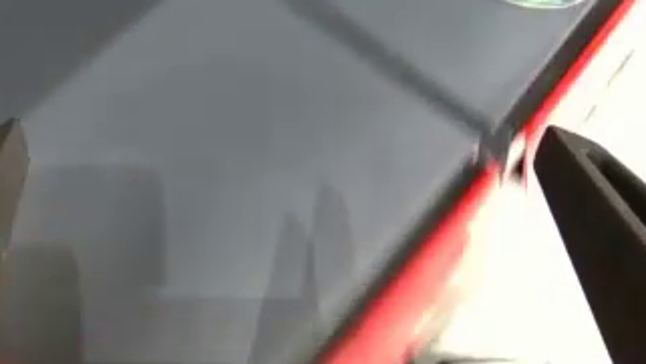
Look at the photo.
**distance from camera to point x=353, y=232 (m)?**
about 0.240 m

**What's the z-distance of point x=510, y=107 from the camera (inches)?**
about 10.8 in

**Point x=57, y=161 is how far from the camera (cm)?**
about 23.2 cm

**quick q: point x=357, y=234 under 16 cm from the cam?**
no

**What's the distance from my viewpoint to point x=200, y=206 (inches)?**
about 9.3 in

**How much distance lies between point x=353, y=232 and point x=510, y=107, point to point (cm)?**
about 8.6 cm

